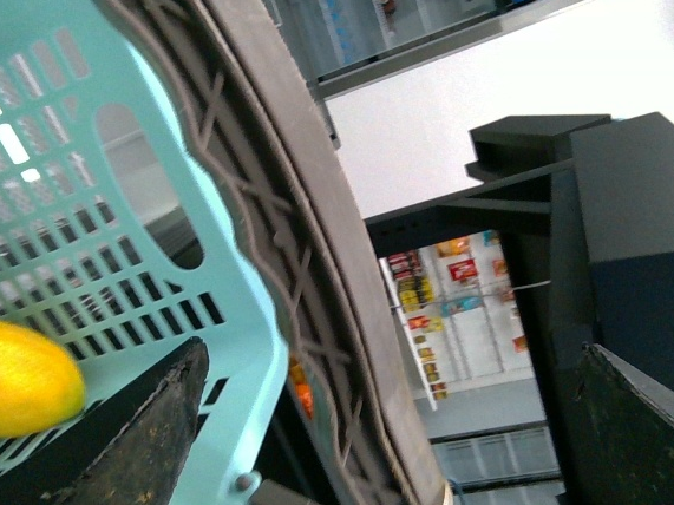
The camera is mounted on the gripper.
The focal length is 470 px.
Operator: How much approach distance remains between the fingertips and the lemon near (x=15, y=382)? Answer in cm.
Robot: 11.5
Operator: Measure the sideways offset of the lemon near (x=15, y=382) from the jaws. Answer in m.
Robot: left by 0.198
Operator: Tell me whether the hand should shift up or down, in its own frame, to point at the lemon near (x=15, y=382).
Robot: down
